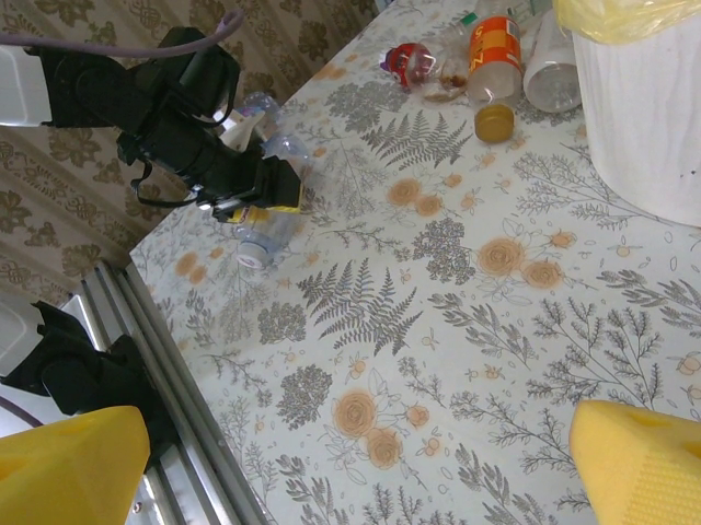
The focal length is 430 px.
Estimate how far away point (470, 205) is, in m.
0.443
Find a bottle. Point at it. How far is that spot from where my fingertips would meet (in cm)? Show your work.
Where the fingertips would meet: at (359, 424), depth: about 9.3 cm
Bottle: at (551, 81), depth: about 42.0 cm
Forward = object depth - fingertip depth = 42.0 - 9.3 = 32.7 cm
Right of the fingertips: about 19.5 cm
Down from the fingertips: about -21.5 cm
Total distance = sqrt(forward^2 + right^2 + down^2) = sqrt(32.7^2 + 19.5^2 + (-21.5)^2) = 43.7 cm
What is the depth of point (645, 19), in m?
0.224
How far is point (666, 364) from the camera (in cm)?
29.4
